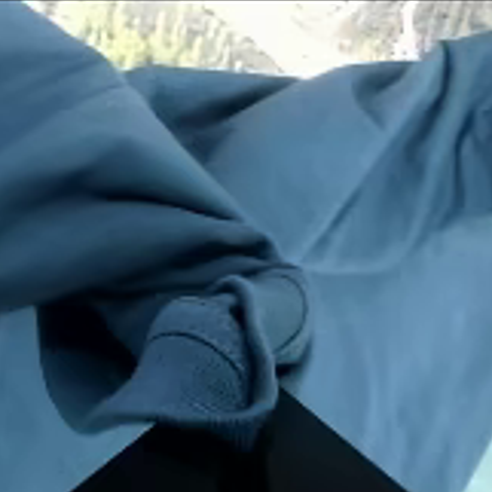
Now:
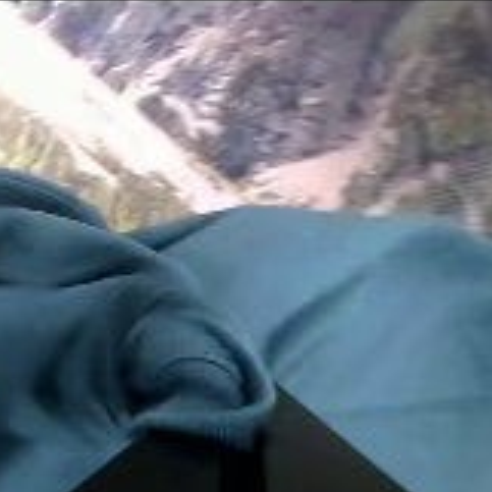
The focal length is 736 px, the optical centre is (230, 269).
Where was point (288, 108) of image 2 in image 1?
out of view
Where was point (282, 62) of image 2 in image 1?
out of view
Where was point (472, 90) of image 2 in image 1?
out of view
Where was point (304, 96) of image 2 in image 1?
out of view
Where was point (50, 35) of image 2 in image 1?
out of view
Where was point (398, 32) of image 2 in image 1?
out of view
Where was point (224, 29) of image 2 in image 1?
out of view
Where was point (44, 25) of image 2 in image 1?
out of view
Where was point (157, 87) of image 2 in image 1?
out of view
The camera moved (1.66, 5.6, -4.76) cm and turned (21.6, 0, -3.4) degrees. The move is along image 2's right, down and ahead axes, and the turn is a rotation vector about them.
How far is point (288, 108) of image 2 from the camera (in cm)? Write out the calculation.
In image 1: out of view, so can't triangulate
Depth by eye ~ 38.7 cm
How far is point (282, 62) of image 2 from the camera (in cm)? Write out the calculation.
In image 1: out of view, so can't triangulate
Depth by eye ~ 38.5 cm
